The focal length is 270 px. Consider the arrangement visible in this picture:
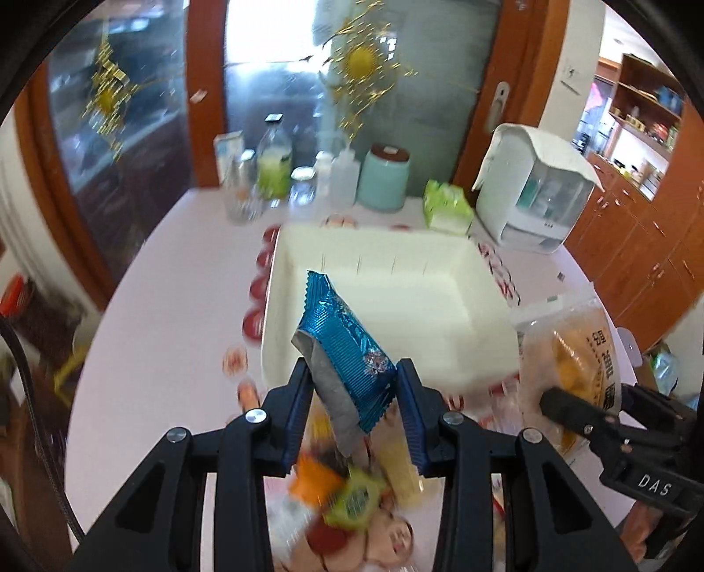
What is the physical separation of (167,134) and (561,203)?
6.915 feet

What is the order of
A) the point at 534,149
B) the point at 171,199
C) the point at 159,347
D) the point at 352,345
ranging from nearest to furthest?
the point at 352,345
the point at 159,347
the point at 534,149
the point at 171,199

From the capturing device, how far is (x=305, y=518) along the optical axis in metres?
0.20

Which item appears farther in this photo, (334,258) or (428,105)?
(428,105)

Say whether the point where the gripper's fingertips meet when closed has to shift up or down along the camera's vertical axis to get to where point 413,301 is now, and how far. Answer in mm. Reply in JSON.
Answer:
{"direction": "up", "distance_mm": 29}

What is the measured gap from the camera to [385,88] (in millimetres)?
467

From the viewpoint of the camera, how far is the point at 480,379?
280mm

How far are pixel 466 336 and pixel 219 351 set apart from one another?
1.219 feet

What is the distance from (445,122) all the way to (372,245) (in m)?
0.42

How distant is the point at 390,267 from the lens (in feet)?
1.50

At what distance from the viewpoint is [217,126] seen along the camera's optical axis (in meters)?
0.48

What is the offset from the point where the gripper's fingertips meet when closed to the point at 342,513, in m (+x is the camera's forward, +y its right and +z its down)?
(0.090, -0.008, 0.193)

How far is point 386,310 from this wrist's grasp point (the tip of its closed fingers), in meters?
0.29

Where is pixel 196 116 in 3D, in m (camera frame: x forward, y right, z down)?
(0.445, -0.357, -0.419)

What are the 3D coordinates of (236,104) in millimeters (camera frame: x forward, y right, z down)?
(460, -258, -441)

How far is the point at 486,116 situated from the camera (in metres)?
0.50

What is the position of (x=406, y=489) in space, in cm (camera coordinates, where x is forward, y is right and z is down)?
(23.1, 6.0, 20.4)

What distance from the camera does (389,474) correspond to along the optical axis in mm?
246

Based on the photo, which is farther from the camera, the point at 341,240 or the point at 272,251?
the point at 272,251

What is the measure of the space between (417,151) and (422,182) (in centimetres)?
9.7

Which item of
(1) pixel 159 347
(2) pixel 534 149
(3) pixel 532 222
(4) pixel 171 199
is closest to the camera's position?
(1) pixel 159 347

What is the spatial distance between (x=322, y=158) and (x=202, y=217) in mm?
298

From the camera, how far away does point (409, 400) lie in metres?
0.09

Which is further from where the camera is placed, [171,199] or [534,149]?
[171,199]

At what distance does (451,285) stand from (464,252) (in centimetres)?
6.9

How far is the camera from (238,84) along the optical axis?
1.382 ft

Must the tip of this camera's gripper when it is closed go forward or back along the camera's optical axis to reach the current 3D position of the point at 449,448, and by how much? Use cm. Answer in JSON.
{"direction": "back", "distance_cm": 6.5}
